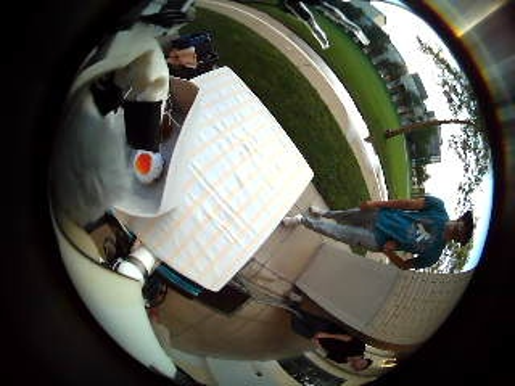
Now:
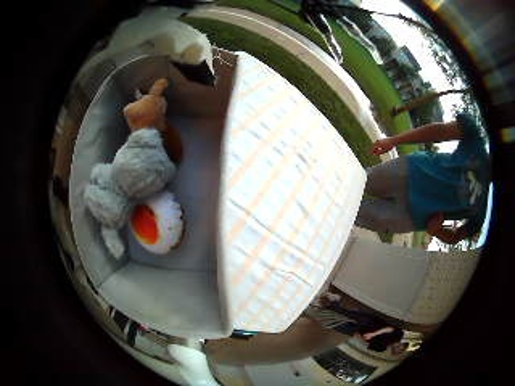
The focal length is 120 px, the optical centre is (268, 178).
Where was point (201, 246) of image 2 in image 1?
hidden
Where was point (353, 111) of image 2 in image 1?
[341, 126]
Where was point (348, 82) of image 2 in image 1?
[343, 99]
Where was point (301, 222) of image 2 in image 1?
[236, 190]
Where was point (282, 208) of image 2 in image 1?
[223, 176]
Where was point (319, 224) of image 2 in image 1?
[251, 196]
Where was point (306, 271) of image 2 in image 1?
[236, 230]
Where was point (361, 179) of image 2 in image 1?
[304, 175]
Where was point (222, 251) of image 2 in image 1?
[170, 161]
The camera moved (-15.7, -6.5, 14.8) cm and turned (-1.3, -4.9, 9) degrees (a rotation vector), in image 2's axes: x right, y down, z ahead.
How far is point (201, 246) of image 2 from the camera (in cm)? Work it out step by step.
Match in image 1: hidden, so can't triangulate
Estimated depth ≈ 19.5 cm
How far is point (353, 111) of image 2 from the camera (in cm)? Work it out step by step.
Match in image 1: (341, 126)
Lens distortion: too large to triangulate
Estimated depth ≈ 184.7 cm
